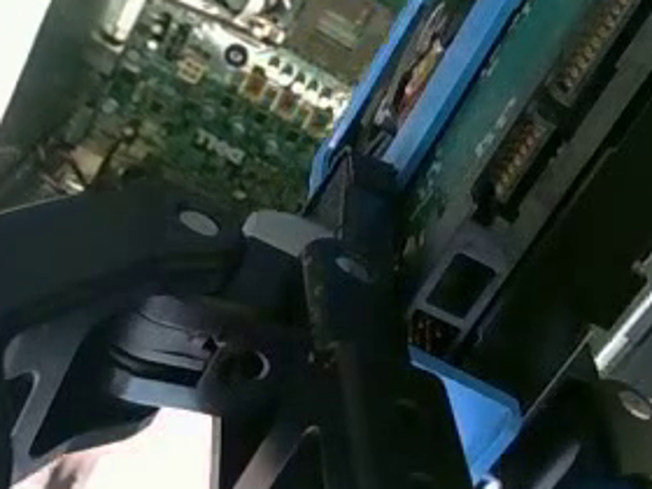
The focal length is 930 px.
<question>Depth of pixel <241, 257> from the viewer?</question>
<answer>116 mm.</answer>
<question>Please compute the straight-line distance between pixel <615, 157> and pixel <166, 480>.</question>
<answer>535 mm.</answer>
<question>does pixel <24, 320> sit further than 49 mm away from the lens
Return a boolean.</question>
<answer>True</answer>
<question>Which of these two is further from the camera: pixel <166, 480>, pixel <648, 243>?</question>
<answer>Pixel <166, 480>.</answer>
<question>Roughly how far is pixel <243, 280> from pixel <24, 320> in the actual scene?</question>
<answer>34 mm.</answer>
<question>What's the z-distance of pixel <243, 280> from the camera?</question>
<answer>118 mm.</answer>
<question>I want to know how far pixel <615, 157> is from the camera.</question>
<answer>114 mm.</answer>
